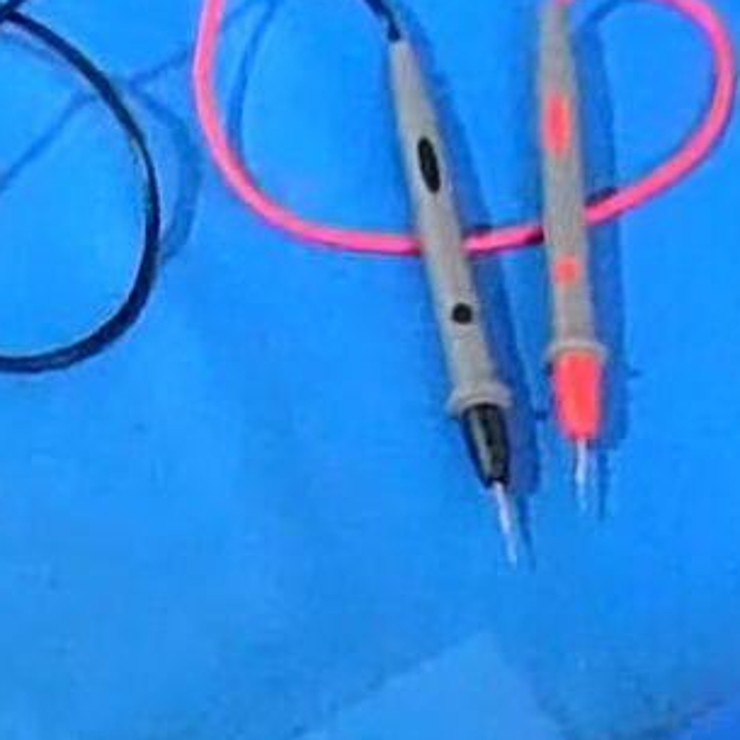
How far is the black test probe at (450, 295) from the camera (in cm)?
43.0
